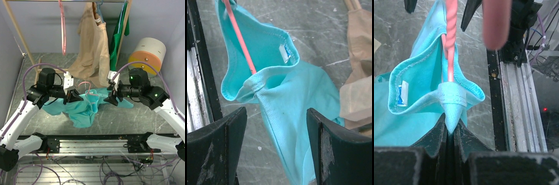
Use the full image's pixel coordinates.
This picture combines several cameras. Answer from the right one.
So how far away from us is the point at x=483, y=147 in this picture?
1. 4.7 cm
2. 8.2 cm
2
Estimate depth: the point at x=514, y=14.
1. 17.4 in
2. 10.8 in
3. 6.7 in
1
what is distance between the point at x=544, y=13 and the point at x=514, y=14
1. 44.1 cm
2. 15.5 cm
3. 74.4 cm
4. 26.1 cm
1
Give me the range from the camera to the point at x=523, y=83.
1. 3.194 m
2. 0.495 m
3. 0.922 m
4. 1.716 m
2
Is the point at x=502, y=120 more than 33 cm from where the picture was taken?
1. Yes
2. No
1
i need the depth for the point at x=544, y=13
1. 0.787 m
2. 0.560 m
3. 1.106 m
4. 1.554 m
1
